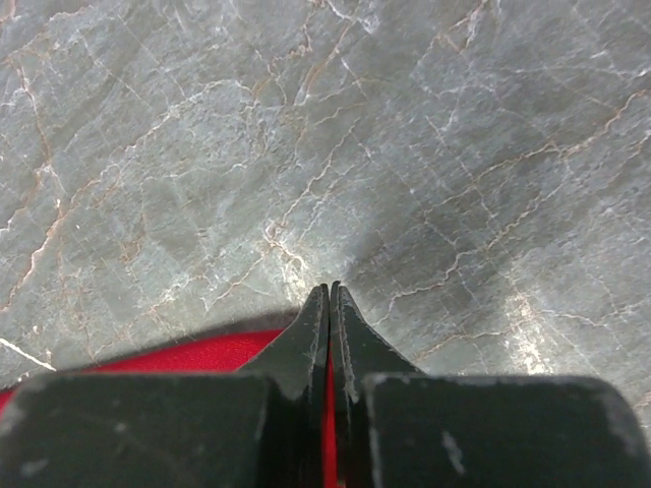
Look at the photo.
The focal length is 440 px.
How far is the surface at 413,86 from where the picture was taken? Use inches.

5.7 inches

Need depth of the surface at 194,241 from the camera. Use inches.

7.2 inches

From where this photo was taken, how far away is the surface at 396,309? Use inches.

6.3 inches

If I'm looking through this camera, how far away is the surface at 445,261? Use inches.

6.0 inches

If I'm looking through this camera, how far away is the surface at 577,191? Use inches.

5.3 inches

